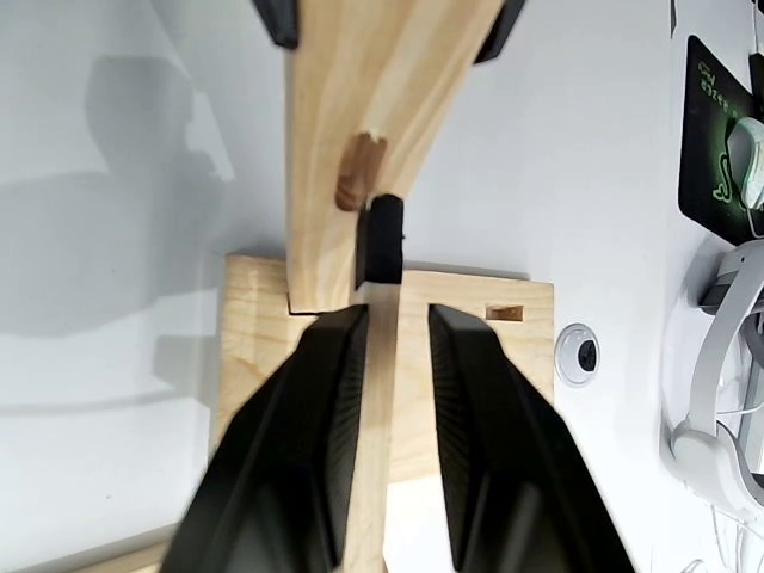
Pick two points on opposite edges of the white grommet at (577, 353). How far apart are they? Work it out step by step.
True size: about 5.7 cm
Edge pixels: (577, 322), (577, 386)
Size in pixels = 386 - 322 = 64 px
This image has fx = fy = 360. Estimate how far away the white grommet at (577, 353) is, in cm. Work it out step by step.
Distance = focal length * true size / size in pixels = 360 * 5.7 / 64 = 32.1 cm
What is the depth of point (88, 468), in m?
0.18
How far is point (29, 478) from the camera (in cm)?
17.2
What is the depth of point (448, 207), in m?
0.28
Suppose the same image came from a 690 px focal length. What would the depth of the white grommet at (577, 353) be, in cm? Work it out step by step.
Distance = focal length * true size / size in pixels = 690 * 5.7 / 64 = 61.5 cm
